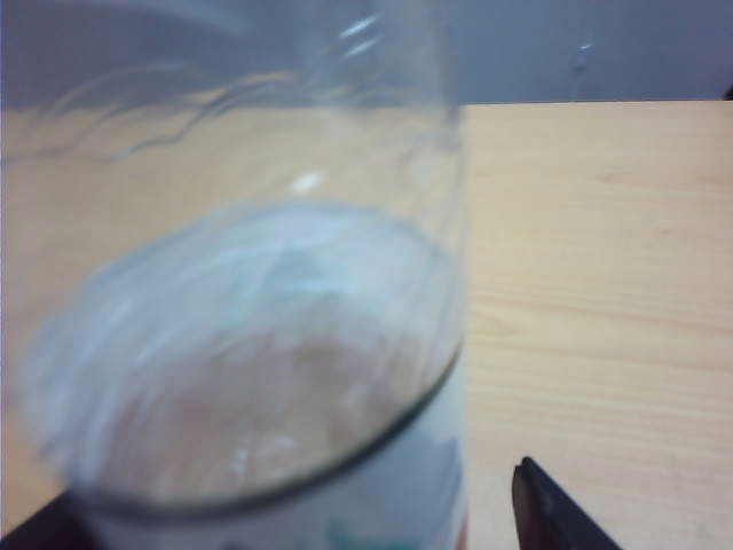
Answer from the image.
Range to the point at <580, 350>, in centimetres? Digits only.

24

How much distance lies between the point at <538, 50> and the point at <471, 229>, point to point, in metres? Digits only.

1.40

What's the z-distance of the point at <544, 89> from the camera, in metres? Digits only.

1.58

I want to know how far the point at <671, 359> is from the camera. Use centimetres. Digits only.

23

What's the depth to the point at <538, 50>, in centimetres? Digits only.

153

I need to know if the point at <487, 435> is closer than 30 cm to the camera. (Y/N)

Y

